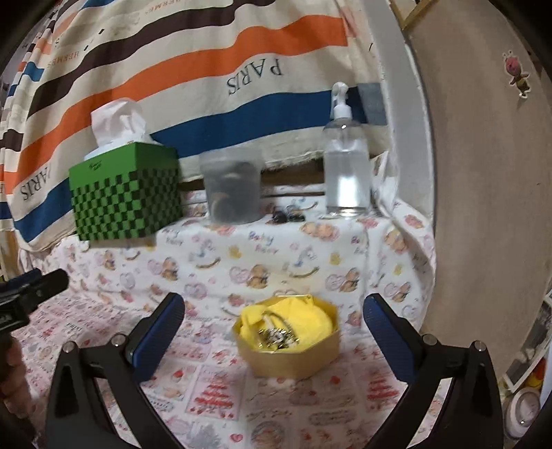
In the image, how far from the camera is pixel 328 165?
296 mm

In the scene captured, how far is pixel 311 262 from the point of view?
267 mm

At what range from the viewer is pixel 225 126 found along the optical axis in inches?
13.19

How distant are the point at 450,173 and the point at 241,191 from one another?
11.35 inches

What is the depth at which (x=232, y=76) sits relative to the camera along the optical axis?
301 millimetres

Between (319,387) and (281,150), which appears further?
(281,150)

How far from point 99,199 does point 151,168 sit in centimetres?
9.9

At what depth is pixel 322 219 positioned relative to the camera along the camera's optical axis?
0.930 ft

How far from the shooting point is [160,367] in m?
0.191

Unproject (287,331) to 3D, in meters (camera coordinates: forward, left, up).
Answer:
(0.237, -0.015, -0.119)

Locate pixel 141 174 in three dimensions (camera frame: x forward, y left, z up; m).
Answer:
(0.239, 0.181, 0.080)

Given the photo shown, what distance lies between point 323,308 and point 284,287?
0.206ft

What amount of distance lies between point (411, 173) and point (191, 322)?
1.428ft

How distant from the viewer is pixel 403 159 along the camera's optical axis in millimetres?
313

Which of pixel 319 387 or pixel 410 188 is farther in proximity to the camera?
pixel 410 188

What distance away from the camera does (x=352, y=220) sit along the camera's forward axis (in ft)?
0.879

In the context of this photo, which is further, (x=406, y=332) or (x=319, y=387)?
(x=319, y=387)
